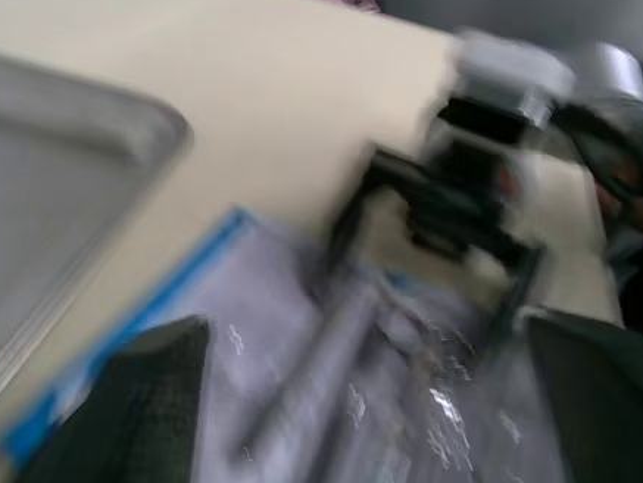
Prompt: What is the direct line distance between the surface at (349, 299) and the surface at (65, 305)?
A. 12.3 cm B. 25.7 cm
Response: A. 12.3 cm

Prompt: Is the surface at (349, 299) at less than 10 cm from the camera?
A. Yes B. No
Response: B. No

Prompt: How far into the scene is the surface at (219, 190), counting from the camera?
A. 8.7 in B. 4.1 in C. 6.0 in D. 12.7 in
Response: D. 12.7 in

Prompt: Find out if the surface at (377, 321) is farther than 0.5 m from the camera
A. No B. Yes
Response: A. No

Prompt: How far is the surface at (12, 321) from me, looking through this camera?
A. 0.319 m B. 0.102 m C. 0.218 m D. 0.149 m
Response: C. 0.218 m

